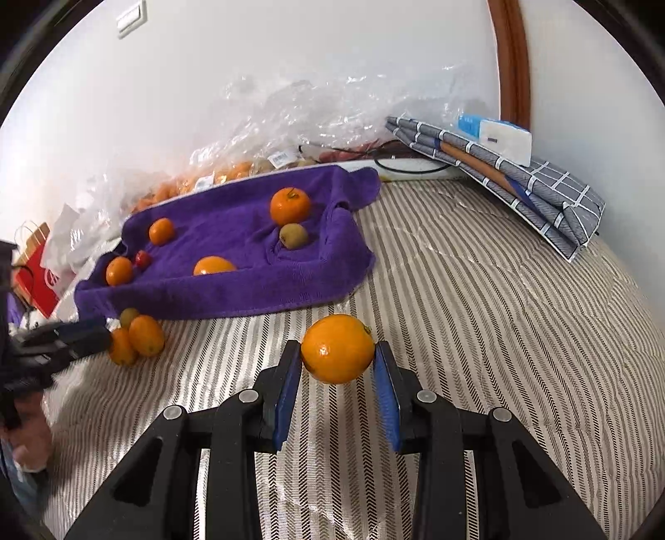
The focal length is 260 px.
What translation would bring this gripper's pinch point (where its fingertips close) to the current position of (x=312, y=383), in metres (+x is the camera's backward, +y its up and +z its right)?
(-0.011, -0.022, -0.016)

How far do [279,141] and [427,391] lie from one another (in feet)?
1.433

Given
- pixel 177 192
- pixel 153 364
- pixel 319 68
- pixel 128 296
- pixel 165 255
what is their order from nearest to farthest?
1. pixel 153 364
2. pixel 128 296
3. pixel 165 255
4. pixel 319 68
5. pixel 177 192

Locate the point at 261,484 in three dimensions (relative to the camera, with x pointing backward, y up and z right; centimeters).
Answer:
(-9.6, -10.3, -3.9)

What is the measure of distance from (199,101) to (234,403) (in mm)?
568

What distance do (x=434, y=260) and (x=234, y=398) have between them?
0.183 meters

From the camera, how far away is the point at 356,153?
0.343 metres

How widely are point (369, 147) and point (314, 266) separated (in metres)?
0.261

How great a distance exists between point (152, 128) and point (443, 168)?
598 mm

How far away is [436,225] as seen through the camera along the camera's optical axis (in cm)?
24.2

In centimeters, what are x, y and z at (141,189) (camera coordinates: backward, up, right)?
(-36.2, 17.9, -37.8)

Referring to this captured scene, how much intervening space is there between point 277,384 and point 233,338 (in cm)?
10.2

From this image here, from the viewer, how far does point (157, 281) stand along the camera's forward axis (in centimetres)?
17.4

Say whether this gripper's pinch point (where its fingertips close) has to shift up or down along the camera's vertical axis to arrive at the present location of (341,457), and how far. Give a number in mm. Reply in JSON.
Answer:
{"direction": "down", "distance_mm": 51}

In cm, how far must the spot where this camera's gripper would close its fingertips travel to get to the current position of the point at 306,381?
3.1

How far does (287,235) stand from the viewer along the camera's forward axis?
21.9 centimetres

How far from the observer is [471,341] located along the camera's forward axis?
14.4cm

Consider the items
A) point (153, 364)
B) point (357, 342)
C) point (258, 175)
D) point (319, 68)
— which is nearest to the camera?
point (357, 342)

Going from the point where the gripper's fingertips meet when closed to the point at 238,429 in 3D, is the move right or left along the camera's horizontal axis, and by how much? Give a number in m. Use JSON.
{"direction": "left", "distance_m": 0.029}

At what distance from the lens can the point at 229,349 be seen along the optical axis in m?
0.166

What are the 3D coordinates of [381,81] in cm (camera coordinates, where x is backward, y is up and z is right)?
(-34.4, 35.5, 7.8)

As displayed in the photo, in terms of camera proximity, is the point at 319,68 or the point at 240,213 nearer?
the point at 240,213

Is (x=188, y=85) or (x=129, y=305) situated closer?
(x=129, y=305)

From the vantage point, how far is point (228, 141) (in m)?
0.412

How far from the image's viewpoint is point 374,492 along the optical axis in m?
0.090

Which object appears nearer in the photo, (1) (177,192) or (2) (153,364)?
(2) (153,364)

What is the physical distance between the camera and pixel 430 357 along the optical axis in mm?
141
